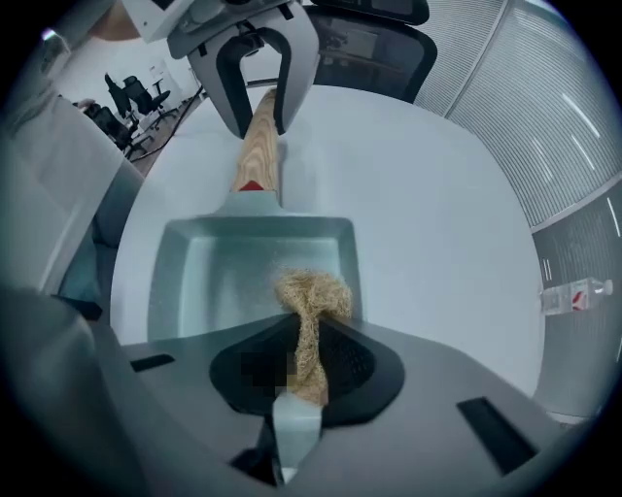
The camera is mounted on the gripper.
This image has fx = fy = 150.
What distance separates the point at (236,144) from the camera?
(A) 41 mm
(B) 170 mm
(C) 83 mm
B
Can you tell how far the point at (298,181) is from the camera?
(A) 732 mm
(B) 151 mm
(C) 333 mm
B
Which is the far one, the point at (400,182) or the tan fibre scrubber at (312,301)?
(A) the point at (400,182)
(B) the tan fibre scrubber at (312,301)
A
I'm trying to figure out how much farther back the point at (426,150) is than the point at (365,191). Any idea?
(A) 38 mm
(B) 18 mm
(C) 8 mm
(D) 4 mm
A
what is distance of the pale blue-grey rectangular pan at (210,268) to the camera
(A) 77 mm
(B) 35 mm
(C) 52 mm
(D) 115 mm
D
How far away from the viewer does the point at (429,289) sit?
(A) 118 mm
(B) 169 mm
A
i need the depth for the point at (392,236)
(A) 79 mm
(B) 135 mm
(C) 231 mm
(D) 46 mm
B
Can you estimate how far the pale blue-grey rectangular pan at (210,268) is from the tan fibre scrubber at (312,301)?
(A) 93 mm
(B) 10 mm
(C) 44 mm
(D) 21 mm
A
